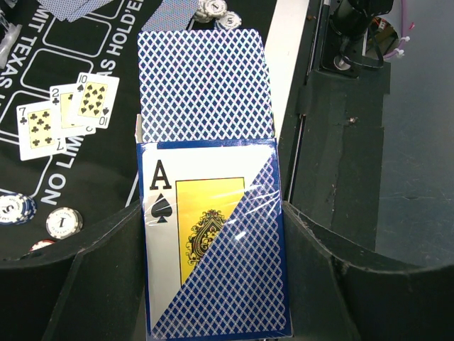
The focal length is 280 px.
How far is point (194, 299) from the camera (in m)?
0.119
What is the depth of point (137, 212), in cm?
11.4
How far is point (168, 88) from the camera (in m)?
0.133
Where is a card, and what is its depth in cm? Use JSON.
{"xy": [95, 92], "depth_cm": 42.6}
